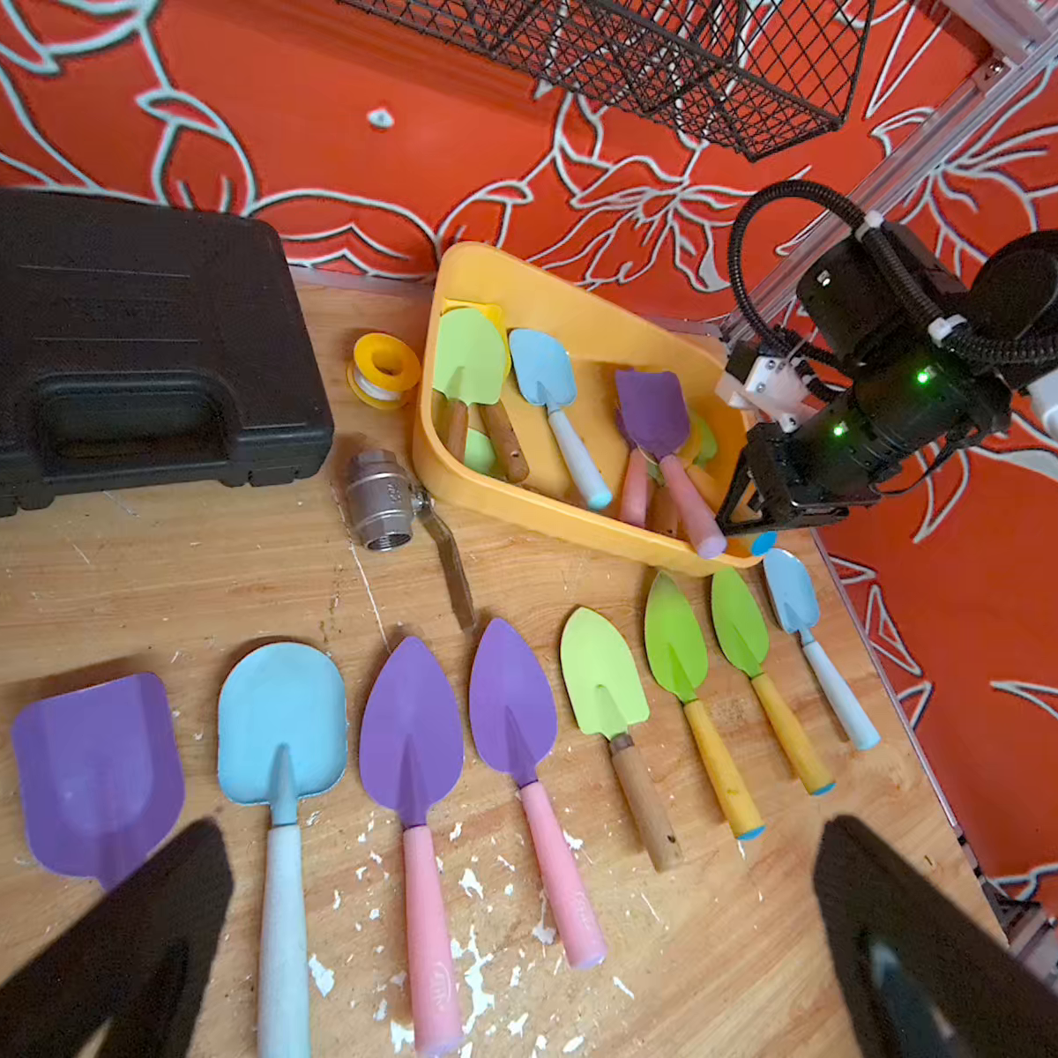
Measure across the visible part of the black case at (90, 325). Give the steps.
True size ≈ 18.8 cm
Opposite edges: (88, 197), (93, 490)
Size in the image = sqrt((93 - 88)^2 + (490 - 197)^2) = 293 px
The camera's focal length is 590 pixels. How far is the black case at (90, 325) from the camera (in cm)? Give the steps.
Distance = focal length * true size / size in the image = 590 * 18.8 / 293 = 37.9 cm
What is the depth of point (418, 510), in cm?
46.7
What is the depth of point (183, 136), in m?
0.43
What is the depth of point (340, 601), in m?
0.42
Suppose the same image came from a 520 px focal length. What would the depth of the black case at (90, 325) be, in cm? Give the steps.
Distance = focal length * true size / size in the image = 520 * 18.8 / 293 = 33.4 cm
